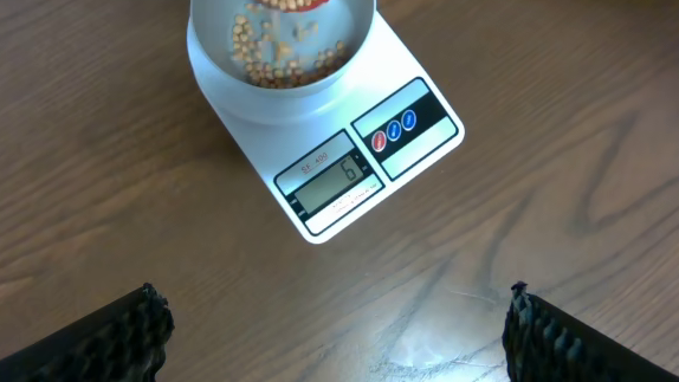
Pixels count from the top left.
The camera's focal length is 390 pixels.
<question>Would the red scoop remain out ahead of the end effector after it moves 400 millimetres forward?
A: Yes
B: No</question>
<answer>B</answer>
<question>Would the white kitchen scale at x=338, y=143 remain out ahead of the end effector after it moves 400 millimetres forward?
A: No
B: Yes</question>
<answer>A</answer>
<question>Would the grey display remain out ahead of the end effector after it moves 120 millimetres forward?
A: No
B: Yes</question>
<answer>B</answer>
<question>What would it take, sideways and vertically, for the arm to point at the red scoop?
A: left 12 millimetres / up 66 millimetres
B: left 12 millimetres / down 66 millimetres</question>
<answer>A</answer>
